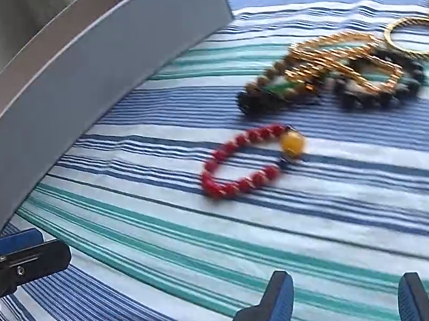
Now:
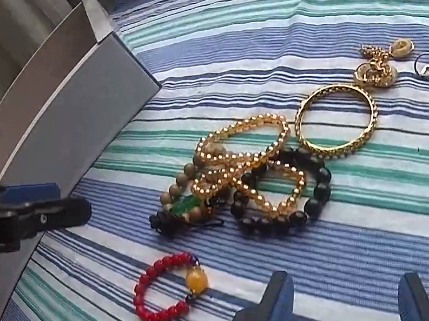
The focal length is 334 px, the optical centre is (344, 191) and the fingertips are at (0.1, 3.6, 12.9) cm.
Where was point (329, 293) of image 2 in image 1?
out of view
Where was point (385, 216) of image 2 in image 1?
out of view
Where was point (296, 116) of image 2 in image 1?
[383, 34]
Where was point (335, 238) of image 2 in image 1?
out of view
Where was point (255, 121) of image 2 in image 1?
[344, 36]
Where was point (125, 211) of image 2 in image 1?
[194, 105]
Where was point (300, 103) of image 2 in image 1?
[384, 27]
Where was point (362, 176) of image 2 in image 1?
out of view
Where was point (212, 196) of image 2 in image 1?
[313, 76]
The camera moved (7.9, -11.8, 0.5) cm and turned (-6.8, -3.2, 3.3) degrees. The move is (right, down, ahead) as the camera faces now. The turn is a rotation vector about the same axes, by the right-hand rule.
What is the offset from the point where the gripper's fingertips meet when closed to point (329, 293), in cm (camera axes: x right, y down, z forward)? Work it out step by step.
Match in image 1: out of view, so can't triangulate
Depth ≈ 19.7 cm
Right of the camera ≈ -1.0 cm
Down from the camera ≈ 6.2 cm
Offset = (right, down, depth) − fingertips = (-1.0, 6.2, 19.7) − (0.1, 3.6, 12.9) = (-1.1, 2.6, 6.8) cm
Between the fingers? no
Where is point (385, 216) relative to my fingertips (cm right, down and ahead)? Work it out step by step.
Match in image 1: out of view, so can't triangulate
Depth ≈ 21.0 cm
Right of the camera = (x − centre x) × depth ÷ focal length = (385 − 344) × 21.0 ÷ 334 = 2.6 cm
Down from the camera = (y − centre y) × depth ÷ focal length = (216 − 191) × 21.0 ÷ 334 = 1.6 cm
Offset = (right, down, depth) − fingertips = (2.6, 1.6, 21.0) − (0.1, 3.6, 12.9) = (2.5, -2.0, 8.1) cm
Between the fingers? no
